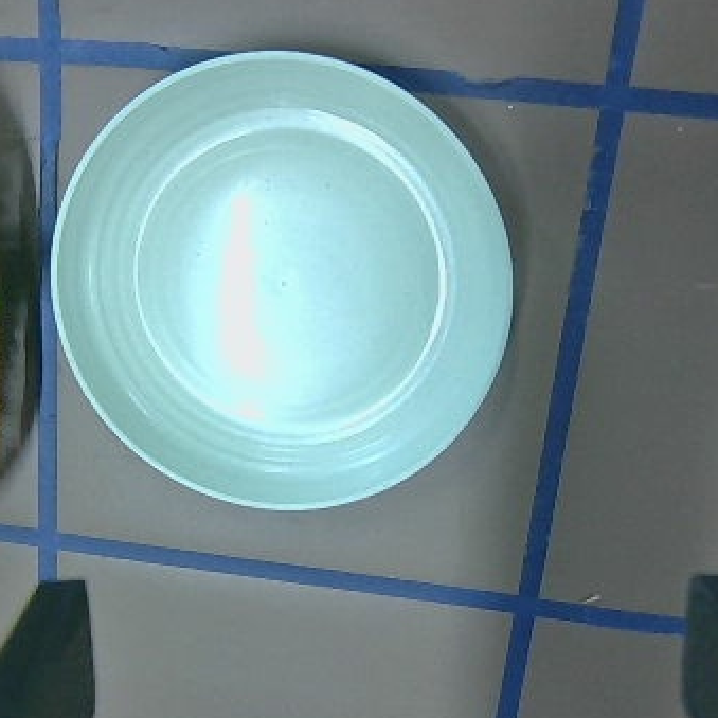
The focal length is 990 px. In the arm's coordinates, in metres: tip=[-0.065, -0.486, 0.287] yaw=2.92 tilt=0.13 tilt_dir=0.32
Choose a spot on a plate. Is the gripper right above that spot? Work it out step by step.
Plate: at (282, 259)
Spot straight below the gripper: (427, 273)
Offset right in the image ≈ -0.063 m
Offset up in the image ≈ 0.005 m
Image right, in the arm's axes = (cos(yaw), sin(yaw)) = (cos(2.92), sin(2.92)) = (-0.976, 0.220)
Image up, in the arm's axes = (-sin(yaw), cos(yaw)) = (-0.220, -0.976)
Move = offset right * image right + offset up * image up = -0.063 * (-0.976, 0.220) + 0.005 * (-0.220, -0.976) = (0.060, -0.019) m
Target = tip + move = (-0.065, -0.486) + (0.060, -0.019) = (-0.005, -0.505) m
Distance to move = sqrt(0.060^2 + (-0.019)^2) = 0.063 m
Lined up (within 0.02 m)? 0.063 >= 0.02, so no
